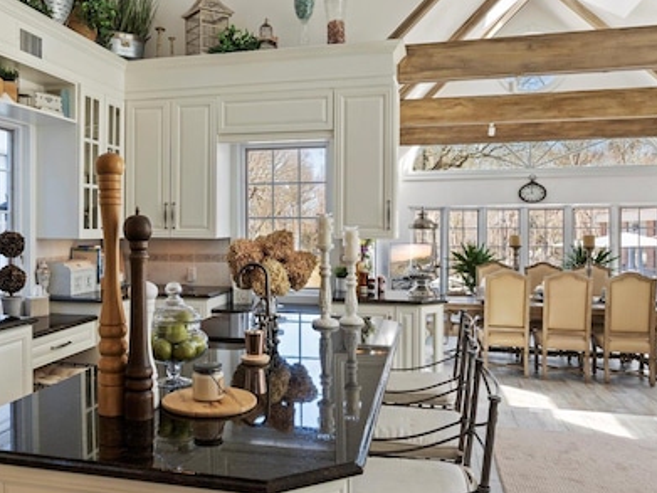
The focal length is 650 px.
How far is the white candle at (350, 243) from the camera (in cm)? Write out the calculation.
Endpoints: (351, 226), (351, 263)
Physical span ≈ 17.4 cm
Span in the image = 263 − 226 = 37 px
Depth = focal length × physical span / span in the image = 650 × 17.4 / 37 = 305.7 cm
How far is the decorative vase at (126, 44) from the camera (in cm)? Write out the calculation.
Endpoints: (108, 45), (145, 45)
Physical span ≈ 28.6 cm
Span in the image = 145 − 108 = 37 px
Depth = focal length × physical span / span in the image = 650 × 28.6 / 37 = 502.4 cm
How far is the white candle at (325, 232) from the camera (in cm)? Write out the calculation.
Endpoints: (325, 213), (325, 250)
Physical span ≈ 17.3 cm
Span in the image = 250 − 213 = 37 px
Depth = focal length × physical span / span in the image = 650 × 17.3 / 37 = 303.9 cm
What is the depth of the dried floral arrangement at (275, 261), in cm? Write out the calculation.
Endpoints: (227, 262), (318, 262)
Physical span ≈ 38.0 cm
Span in the image = 318 − 227 = 91 px
Depth = focal length × physical span / span in the image = 650 × 38.0 / 91 = 271.4 cm
